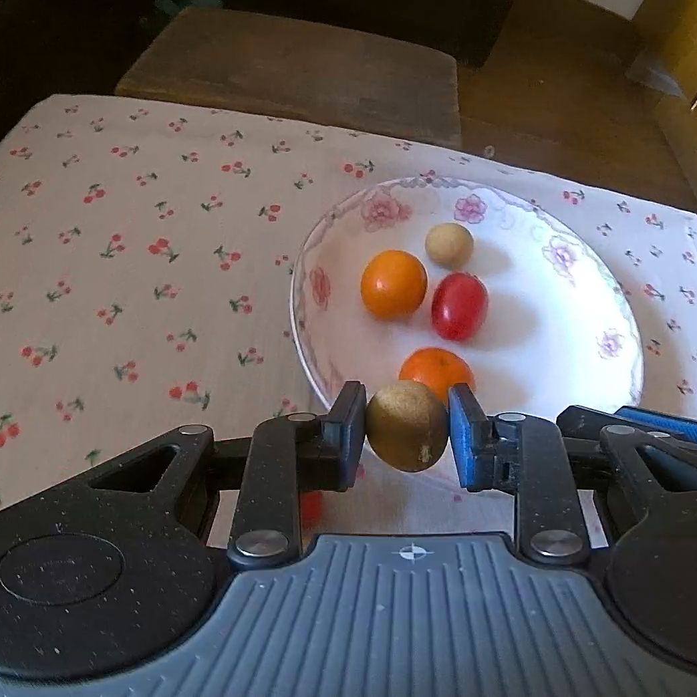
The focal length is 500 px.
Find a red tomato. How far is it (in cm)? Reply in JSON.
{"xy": [459, 307], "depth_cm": 24.5}
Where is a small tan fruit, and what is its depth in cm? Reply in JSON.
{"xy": [449, 244], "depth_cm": 27.0}
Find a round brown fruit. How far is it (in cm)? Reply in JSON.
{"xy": [407, 440], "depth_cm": 13.6}
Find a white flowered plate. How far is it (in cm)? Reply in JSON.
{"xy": [548, 337], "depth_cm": 27.4}
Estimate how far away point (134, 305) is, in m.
0.22
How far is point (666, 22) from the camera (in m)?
1.02
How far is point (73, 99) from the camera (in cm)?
29.8
